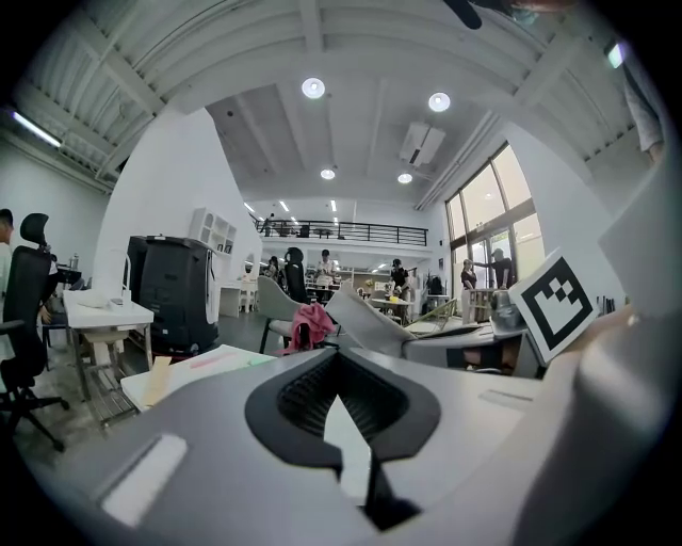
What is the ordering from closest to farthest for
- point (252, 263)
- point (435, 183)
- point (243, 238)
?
point (243, 238) < point (252, 263) < point (435, 183)

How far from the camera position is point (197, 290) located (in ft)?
3.821

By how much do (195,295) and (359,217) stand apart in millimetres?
6587

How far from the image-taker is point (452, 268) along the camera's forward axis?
487.0 cm

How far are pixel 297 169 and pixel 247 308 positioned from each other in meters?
6.257

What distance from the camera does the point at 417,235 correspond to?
6405 millimetres

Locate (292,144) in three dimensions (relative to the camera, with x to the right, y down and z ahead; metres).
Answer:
(-1.615, -4.785, 5.196)

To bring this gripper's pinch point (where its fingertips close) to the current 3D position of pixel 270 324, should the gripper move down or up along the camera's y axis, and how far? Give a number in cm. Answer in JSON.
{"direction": "down", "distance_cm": 39.1}

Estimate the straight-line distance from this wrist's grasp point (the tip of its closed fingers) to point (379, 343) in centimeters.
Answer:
8.7

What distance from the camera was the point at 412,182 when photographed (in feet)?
20.100

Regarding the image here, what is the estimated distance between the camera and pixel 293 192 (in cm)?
659.6

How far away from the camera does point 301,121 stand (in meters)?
4.213

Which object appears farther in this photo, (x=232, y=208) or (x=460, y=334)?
(x=232, y=208)

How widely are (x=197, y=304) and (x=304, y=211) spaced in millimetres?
6919

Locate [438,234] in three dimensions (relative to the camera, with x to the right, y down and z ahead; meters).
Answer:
(3.966, -1.312, 5.441)

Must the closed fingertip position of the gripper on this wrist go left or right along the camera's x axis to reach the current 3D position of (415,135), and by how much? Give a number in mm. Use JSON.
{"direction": "right", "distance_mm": 2261}

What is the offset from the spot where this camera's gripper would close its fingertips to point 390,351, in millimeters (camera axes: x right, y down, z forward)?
(58, 45, 62)

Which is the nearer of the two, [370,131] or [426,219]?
[370,131]

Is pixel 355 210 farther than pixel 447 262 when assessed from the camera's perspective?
Yes

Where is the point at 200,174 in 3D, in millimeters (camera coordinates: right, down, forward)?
(-2285, -1612, 2037)

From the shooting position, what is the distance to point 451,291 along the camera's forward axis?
4.722 m

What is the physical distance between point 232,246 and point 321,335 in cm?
351.5

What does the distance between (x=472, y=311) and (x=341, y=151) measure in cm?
648.6

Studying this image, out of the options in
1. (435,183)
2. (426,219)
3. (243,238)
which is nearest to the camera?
(243,238)

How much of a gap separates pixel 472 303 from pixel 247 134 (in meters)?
8.191

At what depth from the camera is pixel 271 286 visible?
96.2 cm

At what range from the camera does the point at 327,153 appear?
5.577 metres
